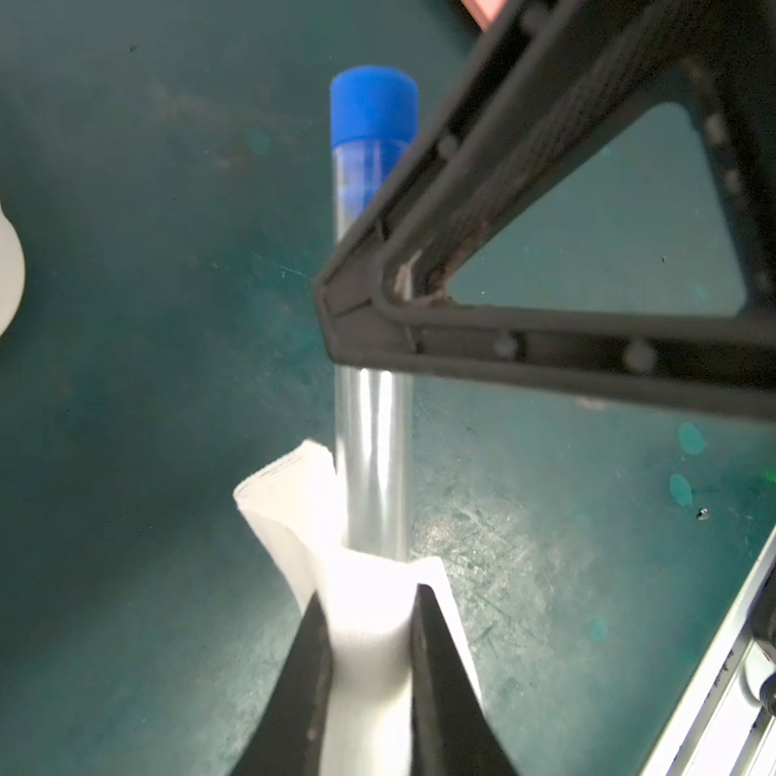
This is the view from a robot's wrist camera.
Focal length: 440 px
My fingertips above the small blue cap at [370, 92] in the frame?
No.
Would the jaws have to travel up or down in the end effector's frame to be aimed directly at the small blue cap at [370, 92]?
Go up.
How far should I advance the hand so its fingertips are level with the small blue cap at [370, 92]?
Around 2 centimeters to go.
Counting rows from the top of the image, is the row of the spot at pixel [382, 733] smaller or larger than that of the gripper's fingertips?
The row number is larger for the spot at pixel [382, 733].
